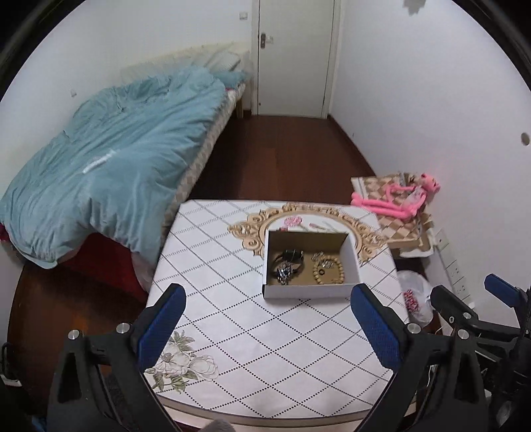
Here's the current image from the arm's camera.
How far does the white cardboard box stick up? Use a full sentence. In this pose, the height of the white cardboard box is 7.1 centimetres.
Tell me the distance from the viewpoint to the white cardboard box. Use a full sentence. The white cardboard box lies at roughly 44.4 centimetres from the camera.
